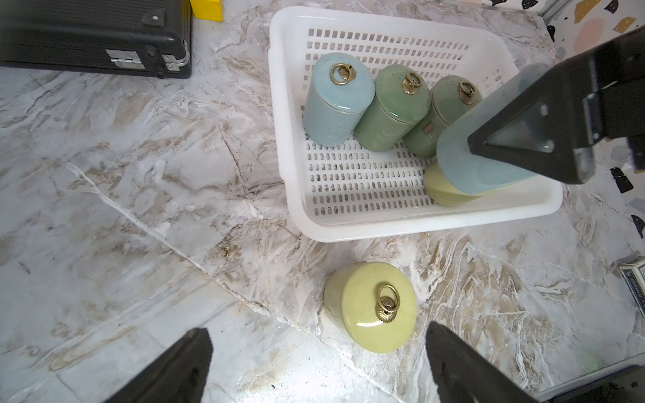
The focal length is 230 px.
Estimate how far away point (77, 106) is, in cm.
28.6
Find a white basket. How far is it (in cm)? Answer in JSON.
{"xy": [357, 195], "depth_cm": 33.4}
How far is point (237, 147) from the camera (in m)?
0.32
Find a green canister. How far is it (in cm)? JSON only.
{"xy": [399, 106], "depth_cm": 27.5}
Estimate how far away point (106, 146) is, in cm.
28.2
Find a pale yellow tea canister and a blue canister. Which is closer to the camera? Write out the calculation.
Pale yellow tea canister: at (368, 297), depth ~ 21.2 cm
Blue canister: at (341, 88), depth ~ 25.7 cm
Depths: 21.2 < 25.7
Answer: pale yellow tea canister
